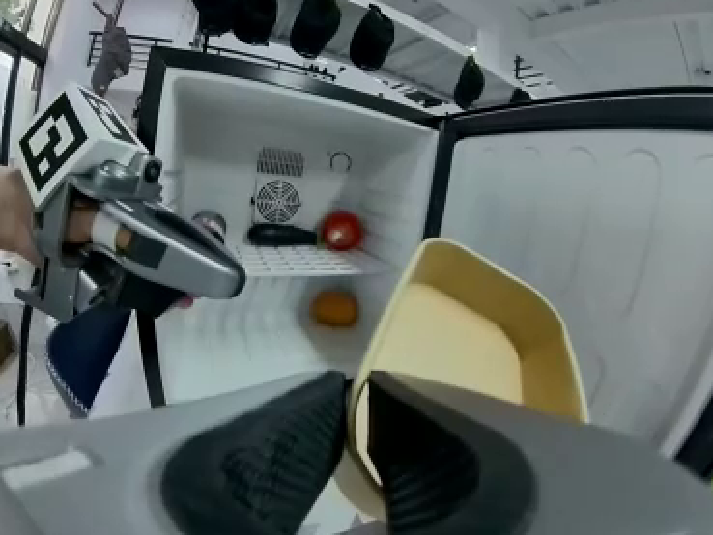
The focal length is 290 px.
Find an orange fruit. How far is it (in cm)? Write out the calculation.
Location: (335, 308)
Opposite edges: (310, 308), (358, 308)
Span in pixels = 358 - 310 = 48 px
Physical span: about 10.3 cm
Distance = focal length * physical span / span in pixels = 290 * 10.3 / 48 = 62.2 cm
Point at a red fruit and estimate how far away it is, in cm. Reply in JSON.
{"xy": [339, 228], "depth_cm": 56.2}
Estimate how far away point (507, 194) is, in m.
0.302
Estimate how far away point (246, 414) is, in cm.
6.7
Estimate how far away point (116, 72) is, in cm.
80.0
